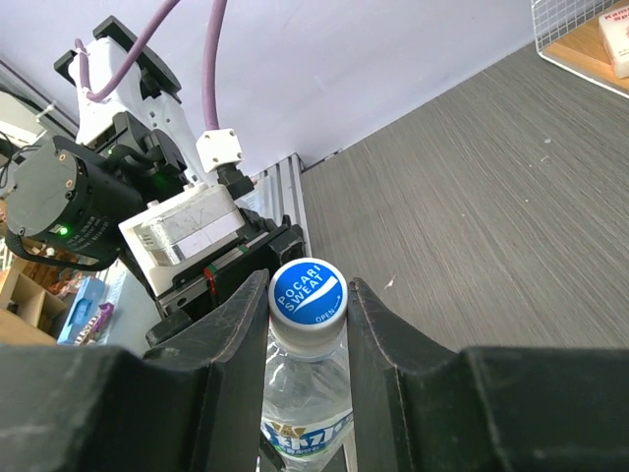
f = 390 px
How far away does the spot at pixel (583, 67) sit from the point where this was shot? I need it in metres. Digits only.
0.510
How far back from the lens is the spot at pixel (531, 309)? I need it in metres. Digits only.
0.375
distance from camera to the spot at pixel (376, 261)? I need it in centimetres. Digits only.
51.3
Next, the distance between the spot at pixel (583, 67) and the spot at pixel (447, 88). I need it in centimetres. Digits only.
22.9
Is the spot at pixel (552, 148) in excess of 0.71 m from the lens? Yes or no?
no
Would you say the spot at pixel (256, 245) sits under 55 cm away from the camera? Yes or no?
yes
